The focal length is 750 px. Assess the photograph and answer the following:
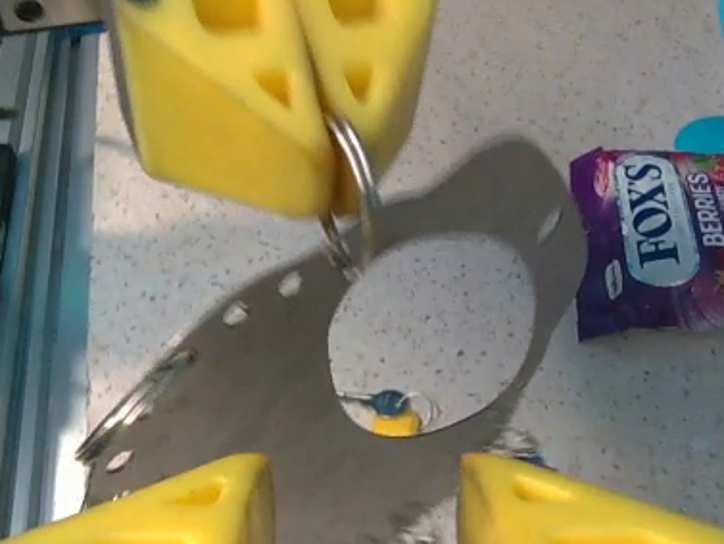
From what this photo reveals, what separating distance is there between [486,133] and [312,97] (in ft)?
1.364

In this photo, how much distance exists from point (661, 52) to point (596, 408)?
1.037 ft

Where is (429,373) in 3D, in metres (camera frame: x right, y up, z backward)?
(0.034, -0.051, -0.386)

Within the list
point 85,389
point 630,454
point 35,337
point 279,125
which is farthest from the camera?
point 35,337

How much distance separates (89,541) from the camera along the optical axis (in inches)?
2.86

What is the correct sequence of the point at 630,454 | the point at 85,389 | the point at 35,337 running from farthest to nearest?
the point at 35,337
the point at 85,389
the point at 630,454

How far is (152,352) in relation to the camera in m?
0.403

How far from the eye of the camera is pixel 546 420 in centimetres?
36.5

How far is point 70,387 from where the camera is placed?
1.302ft

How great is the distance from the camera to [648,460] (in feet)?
1.146

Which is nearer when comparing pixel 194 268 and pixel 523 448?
pixel 523 448

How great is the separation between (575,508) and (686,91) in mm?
515

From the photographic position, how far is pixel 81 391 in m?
0.393

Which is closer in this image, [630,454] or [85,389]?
[630,454]

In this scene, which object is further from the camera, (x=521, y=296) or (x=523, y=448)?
(x=521, y=296)

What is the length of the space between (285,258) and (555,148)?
0.634ft

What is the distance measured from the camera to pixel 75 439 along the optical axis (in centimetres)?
37.6

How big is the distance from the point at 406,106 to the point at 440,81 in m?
0.450

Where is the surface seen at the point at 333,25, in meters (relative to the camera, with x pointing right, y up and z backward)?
(-0.004, 0.036, -0.109)

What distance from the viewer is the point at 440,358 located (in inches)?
15.37

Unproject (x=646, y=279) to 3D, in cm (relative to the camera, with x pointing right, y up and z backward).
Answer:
(14.5, -0.4, -38.6)

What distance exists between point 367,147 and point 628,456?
11.54 inches

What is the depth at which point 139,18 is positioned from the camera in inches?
3.95
